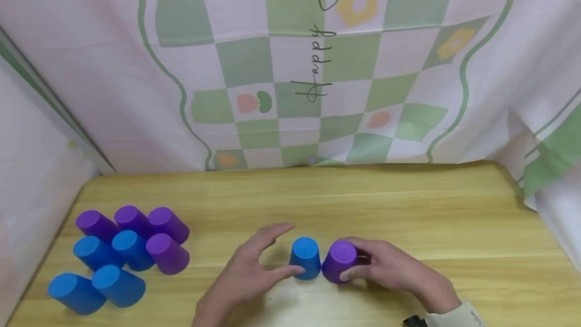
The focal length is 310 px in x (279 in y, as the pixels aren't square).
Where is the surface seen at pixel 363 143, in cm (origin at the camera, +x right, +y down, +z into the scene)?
(16.2, -4.9, 68.3)

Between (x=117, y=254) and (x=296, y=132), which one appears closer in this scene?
(x=117, y=254)

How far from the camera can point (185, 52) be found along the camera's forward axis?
490 millimetres

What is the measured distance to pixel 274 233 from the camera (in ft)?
1.507

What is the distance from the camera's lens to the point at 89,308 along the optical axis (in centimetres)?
49.9

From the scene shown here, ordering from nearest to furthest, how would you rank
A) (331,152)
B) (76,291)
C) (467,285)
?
(76,291) < (467,285) < (331,152)

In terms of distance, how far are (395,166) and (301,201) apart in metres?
0.251

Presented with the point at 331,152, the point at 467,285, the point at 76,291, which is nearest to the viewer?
the point at 76,291

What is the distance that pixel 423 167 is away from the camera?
735 mm

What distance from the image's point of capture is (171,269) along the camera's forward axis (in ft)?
1.800

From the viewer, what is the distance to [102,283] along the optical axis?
46.9 centimetres

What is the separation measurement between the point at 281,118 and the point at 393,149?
10.05 inches

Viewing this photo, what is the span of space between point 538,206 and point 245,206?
1.988 feet

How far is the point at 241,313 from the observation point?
515mm

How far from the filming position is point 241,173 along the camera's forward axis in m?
0.753

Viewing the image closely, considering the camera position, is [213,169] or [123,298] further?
[213,169]

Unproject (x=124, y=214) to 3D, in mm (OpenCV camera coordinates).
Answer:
(-317, 108, 571)

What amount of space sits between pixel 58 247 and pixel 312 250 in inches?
20.67

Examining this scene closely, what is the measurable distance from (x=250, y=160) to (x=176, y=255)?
283 millimetres

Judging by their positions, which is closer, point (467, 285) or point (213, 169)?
point (467, 285)

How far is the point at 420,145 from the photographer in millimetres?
646

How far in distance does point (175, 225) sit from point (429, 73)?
0.566m

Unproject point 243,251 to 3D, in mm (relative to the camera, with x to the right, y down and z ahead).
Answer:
(-68, 143, 441)
